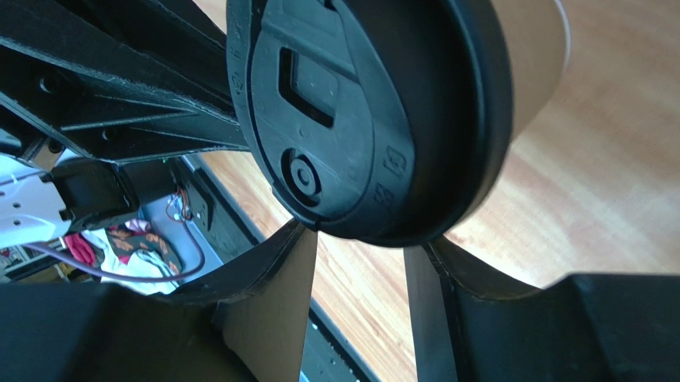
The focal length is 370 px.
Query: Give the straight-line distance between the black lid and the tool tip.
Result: 9 cm
